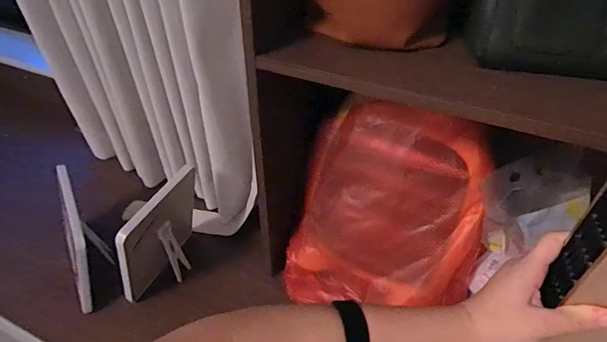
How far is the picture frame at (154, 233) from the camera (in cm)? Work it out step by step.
Edges: (192, 166), (129, 301)
True size ≈ 28.1 cm
Size in pixels = √((192 − 129)² + (301 − 166)²) = 149 px
Focal length ≈ 400 px
Distance = focal length × true size ÷ size in pixels = 400 × 28.1 ÷ 149 = 75.4 cm
